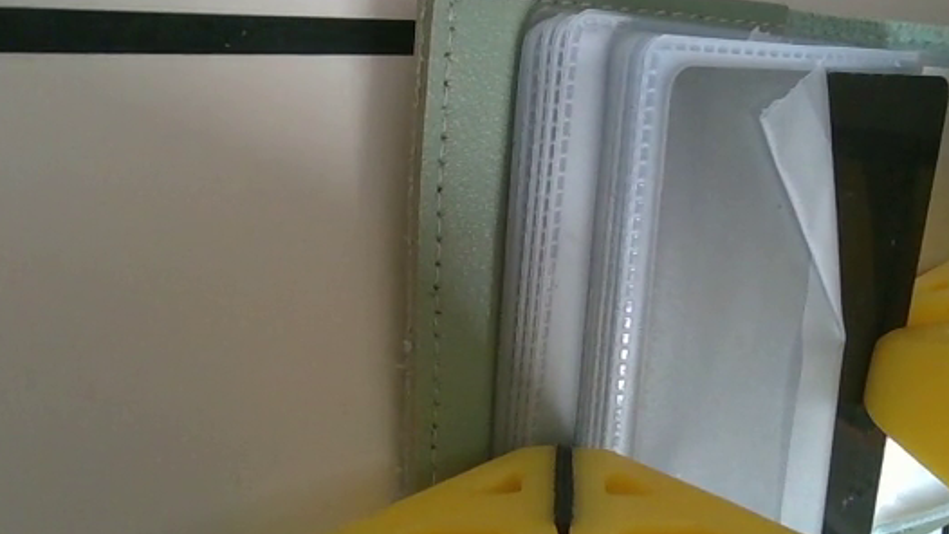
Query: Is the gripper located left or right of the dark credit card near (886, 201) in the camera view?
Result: left
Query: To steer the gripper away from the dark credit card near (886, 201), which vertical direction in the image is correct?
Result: down
